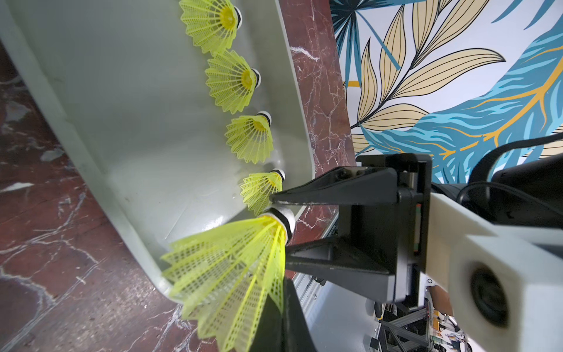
1. Give me the depth of the stray shuttlecock at pixel (x=249, y=133). Tell me briefly.
The stray shuttlecock at pixel (x=249, y=133) is at a depth of 28.1 centimeters.
2. Ignore everything else; how wide is the stray shuttlecock at pixel (x=249, y=133)? Tell me briefly.
The width of the stray shuttlecock at pixel (x=249, y=133) is 6.3 centimeters.
